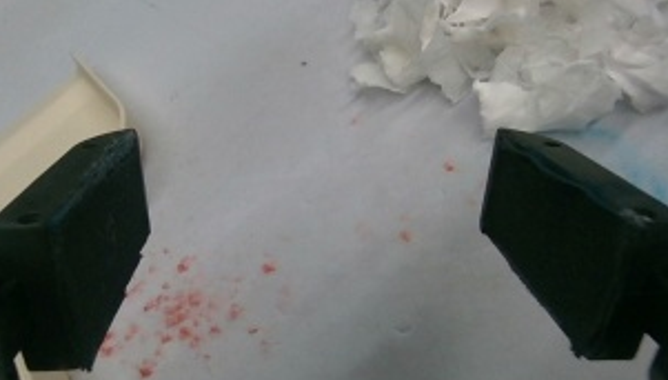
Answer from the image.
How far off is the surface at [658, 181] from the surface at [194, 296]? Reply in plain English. They're about 14.4 cm apart.
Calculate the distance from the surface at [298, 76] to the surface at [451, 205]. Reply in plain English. roughly 9.0 cm
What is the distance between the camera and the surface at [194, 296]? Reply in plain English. Approximately 15.6 cm.
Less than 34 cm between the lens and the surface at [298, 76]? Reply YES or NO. YES
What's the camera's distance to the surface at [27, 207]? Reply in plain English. 7.1 cm, roughly.
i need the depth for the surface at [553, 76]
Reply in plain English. 16.6 cm, roughly.
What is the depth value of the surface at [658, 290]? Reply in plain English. 7.8 cm from the camera.
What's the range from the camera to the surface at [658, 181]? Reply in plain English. 14.6 cm, roughly.
